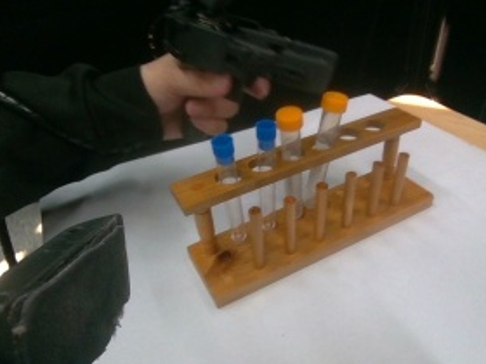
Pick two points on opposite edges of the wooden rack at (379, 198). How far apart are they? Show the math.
Actual size ~ 21.0 cm
Edge pixels: (189, 248), (406, 166)
Apparent size = sqrt((406 - 189)**2 + (248 - 166)**2) = 232 px
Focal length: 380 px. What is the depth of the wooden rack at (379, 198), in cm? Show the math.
Distance = focal length * actual size / apparent size = 380 * 21.0 / 232 = 34.4 cm
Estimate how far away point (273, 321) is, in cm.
29.0
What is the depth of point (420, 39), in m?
1.428
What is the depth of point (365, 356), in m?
0.264
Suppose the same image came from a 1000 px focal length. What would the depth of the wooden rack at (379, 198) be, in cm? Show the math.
Distance = focal length * actual size / apparent size = 1000 * 21.0 / 232 = 90.5 cm
